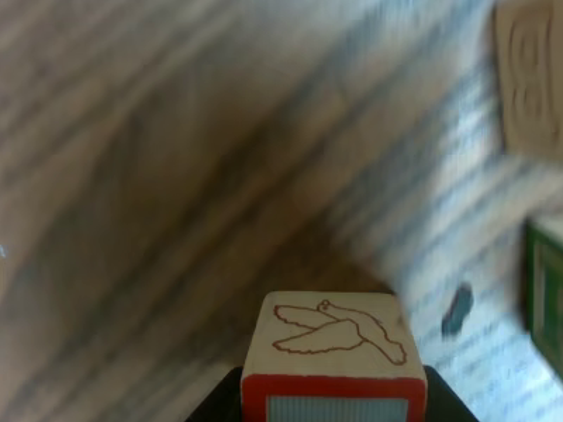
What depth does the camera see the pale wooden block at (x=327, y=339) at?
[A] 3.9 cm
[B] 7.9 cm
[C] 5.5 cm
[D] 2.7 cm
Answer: [B]
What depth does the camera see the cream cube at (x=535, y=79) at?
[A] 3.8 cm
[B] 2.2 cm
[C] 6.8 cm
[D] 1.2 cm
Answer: [C]
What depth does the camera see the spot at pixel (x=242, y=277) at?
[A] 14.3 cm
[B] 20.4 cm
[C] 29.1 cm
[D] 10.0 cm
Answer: [D]
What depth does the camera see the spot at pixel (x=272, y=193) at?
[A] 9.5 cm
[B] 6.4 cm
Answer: [A]
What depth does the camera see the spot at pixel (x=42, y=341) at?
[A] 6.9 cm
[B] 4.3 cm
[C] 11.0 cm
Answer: [C]
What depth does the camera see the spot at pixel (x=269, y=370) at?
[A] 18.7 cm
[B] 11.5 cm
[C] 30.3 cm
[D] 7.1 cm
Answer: [D]
